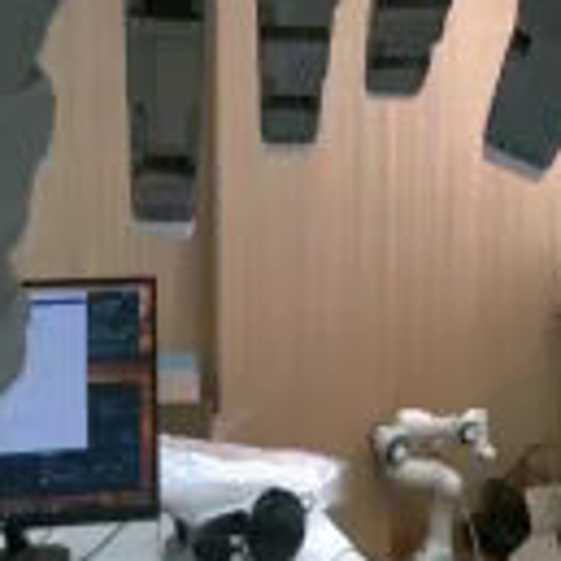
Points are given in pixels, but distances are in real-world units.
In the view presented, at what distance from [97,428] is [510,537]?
2.414m

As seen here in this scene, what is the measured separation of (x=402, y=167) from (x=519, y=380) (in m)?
1.071

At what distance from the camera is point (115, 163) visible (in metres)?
2.652

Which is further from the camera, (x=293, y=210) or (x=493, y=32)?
(x=493, y=32)

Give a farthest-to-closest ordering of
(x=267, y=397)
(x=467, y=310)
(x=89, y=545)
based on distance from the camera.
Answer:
(x=467, y=310), (x=267, y=397), (x=89, y=545)

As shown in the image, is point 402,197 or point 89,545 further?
point 402,197

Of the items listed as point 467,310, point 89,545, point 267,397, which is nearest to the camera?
point 89,545

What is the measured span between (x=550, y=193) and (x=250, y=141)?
167.8 cm

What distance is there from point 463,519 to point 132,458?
242.9 centimetres

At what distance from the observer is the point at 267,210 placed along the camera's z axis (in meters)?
2.647

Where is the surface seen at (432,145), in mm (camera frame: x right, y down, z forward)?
(746, -497, 2958)

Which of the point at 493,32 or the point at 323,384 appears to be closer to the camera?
the point at 323,384

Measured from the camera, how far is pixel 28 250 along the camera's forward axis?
2546 mm

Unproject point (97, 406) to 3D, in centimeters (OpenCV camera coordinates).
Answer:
(-31.9, 16.6, 102.9)

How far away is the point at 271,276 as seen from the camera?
265.3cm

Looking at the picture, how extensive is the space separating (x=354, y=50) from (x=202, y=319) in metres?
1.183

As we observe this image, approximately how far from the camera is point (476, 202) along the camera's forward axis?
3.047 m

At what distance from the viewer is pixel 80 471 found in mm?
1014

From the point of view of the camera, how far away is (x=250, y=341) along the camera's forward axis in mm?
2620

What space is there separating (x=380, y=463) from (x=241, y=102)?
4.637ft

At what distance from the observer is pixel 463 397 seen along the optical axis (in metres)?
3.008

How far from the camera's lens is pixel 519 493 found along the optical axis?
9.753 ft

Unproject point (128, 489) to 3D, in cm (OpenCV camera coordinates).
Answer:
(-26.5, 27.4, 102.1)
